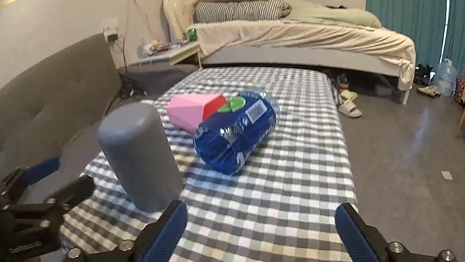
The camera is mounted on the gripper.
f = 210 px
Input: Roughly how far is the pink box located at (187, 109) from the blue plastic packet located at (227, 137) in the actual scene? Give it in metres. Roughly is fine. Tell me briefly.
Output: ~0.11 m
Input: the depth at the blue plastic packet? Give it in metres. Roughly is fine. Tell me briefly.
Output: The camera is 0.20 m from the blue plastic packet.
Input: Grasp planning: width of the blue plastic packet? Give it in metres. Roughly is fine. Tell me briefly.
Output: Looks like 0.06 m.
